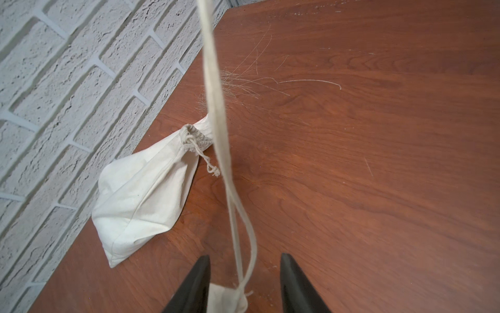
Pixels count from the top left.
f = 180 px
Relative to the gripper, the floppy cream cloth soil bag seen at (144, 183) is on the left.
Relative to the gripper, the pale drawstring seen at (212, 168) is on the left.
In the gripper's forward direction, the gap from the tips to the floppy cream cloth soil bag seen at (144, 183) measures fifteen centimetres.
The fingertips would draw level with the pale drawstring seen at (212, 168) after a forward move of twenty-two centimetres.
